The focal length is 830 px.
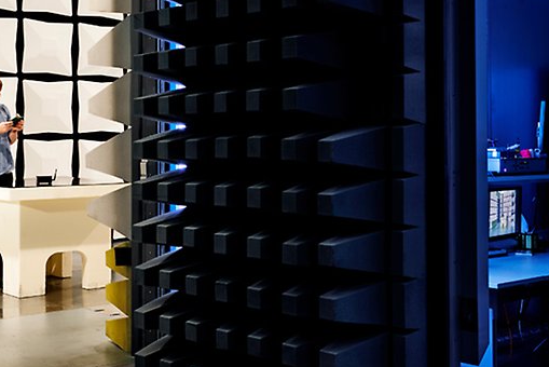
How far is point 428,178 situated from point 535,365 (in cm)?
323

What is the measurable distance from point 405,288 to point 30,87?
6303 mm

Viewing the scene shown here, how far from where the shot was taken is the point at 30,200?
19.1ft

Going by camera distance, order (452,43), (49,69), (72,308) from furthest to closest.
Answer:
(49,69)
(72,308)
(452,43)

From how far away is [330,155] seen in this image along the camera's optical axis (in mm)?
2276

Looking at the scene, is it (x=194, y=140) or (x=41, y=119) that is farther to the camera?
(x=41, y=119)

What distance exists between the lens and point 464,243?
7.59ft

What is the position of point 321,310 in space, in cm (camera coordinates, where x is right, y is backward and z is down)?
(13, -232, 35)

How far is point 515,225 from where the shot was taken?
5249 mm

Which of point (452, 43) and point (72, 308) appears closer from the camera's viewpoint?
point (452, 43)

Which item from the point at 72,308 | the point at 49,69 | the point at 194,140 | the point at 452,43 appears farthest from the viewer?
the point at 49,69

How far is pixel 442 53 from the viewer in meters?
2.30

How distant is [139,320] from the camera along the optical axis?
3.01m

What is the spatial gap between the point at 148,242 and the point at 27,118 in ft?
17.5

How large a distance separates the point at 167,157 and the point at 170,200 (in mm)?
151

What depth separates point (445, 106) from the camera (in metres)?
2.29

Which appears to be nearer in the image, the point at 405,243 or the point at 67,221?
the point at 405,243

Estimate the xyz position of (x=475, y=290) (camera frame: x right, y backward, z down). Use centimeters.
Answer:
(56, -230, 30)

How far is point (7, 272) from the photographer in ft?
19.5

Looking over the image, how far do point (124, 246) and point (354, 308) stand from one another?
170 centimetres

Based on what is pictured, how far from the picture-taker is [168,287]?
289 centimetres

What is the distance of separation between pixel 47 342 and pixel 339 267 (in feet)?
8.67

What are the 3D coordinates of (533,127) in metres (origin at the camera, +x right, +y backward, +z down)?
(1.92, -6.07, -0.41)
